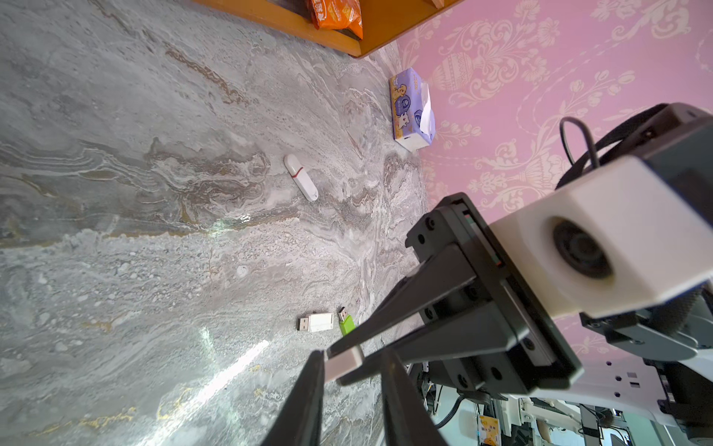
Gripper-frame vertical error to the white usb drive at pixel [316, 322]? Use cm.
Move the gripper 13.8 centimeters down.
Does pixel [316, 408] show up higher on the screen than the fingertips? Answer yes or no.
No.
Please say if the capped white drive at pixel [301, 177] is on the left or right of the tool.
That's left.
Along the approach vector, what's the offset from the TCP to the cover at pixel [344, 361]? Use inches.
Estimated 0.4 inches.
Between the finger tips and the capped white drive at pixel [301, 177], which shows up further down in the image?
The finger tips are further down in the image.
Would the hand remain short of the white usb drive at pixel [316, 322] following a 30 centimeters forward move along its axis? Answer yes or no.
No.
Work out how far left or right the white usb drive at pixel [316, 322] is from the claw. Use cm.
Probably 4.2 centimeters to the left.
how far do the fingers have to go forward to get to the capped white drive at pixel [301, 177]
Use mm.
Looks like 216 millimeters.
